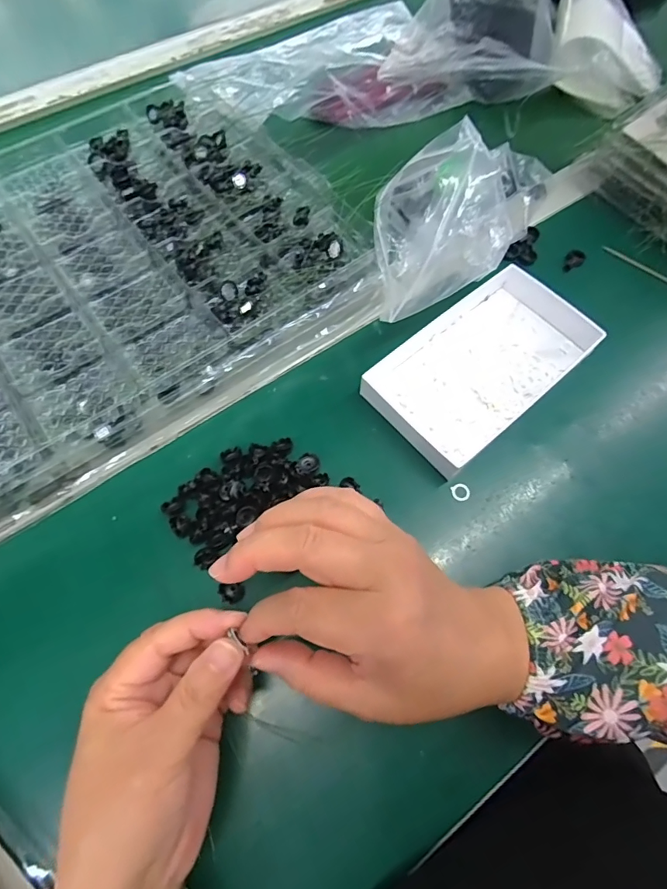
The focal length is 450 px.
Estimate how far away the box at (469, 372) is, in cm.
36.1
